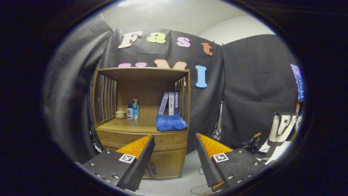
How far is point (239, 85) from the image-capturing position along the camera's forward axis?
0.870 metres

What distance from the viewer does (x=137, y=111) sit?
708mm

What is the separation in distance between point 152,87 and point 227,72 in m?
1.005

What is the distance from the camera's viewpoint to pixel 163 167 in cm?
47.1

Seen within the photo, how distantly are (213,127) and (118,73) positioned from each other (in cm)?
131.4

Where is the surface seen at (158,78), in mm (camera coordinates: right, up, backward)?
(-139, 211, -673)

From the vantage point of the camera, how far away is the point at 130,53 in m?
0.724

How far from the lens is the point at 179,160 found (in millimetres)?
484

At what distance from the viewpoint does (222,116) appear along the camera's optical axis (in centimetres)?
111.0

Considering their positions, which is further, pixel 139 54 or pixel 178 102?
pixel 139 54

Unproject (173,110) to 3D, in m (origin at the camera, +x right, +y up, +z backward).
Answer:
(-0.018, -0.077, -0.653)

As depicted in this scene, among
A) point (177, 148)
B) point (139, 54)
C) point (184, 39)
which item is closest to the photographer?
point (177, 148)

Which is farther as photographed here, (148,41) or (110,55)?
(148,41)

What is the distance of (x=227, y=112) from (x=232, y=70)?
2.121 feet

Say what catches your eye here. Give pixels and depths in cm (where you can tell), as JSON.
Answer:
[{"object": "countertop", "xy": [130, 126], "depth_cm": 50.0}, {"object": "folded blue towel", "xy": [170, 122], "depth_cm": 46.6}, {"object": "small lidded ceramic pot", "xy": [120, 113], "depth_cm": 61.5}, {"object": "wooden cabinet", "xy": [141, 119], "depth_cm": 67.4}, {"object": "pale floor", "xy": [190, 174]}]

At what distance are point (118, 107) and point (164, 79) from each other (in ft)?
1.690

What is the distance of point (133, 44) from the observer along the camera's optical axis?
0.718 m

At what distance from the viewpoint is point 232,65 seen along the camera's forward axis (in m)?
0.941
